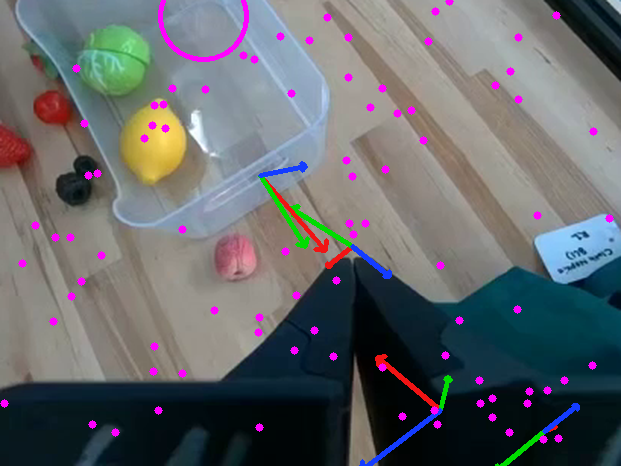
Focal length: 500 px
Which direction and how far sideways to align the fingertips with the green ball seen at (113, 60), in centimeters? left 15.3 cm
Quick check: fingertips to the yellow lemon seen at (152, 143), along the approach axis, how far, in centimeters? 23.3 cm
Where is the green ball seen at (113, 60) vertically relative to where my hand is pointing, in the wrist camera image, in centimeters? up 2.1 cm
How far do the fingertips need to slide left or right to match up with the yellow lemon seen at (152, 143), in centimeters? left 11.6 cm
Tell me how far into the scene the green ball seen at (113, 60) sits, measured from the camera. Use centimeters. 36.2 cm
